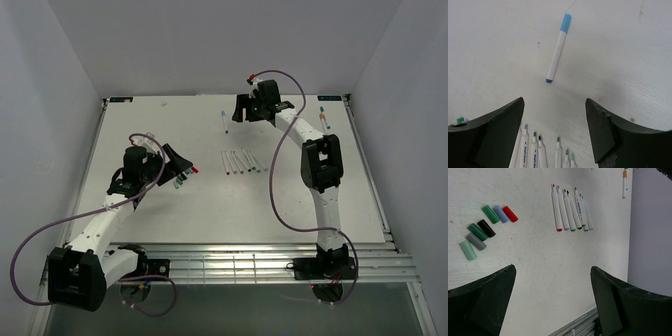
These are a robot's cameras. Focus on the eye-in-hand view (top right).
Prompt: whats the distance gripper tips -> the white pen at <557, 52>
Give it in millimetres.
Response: 123 mm.

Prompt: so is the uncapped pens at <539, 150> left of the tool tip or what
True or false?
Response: True.

